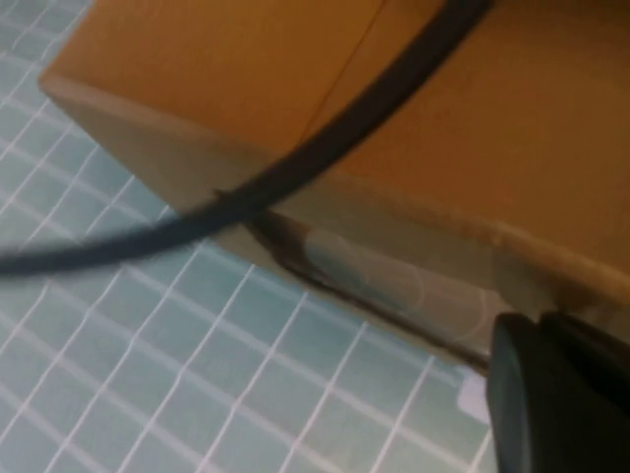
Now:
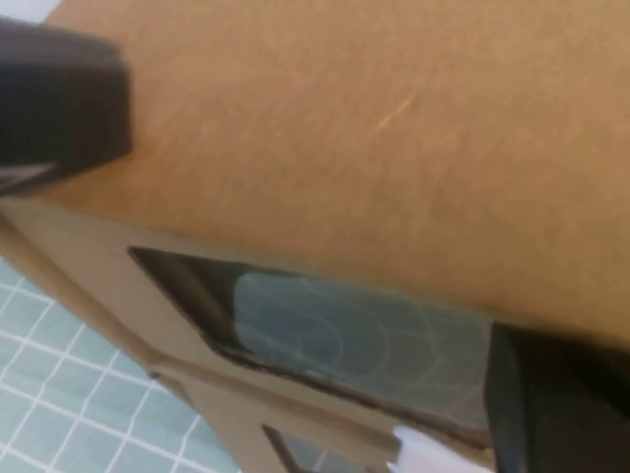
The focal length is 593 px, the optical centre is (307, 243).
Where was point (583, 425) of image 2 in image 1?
on the gripper
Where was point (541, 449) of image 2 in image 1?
on the gripper
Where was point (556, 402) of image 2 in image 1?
on the gripper
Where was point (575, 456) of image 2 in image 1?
on the gripper
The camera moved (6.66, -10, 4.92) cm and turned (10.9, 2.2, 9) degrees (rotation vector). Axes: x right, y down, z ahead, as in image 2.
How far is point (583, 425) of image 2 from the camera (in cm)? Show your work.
Same point in image 1: it moves with the camera, so can't triangulate
Estimated depth ≈ 4.5 cm
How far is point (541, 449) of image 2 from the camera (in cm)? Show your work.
Same point in image 1: it moves with the camera, so can't triangulate
Estimated depth ≈ 4.5 cm
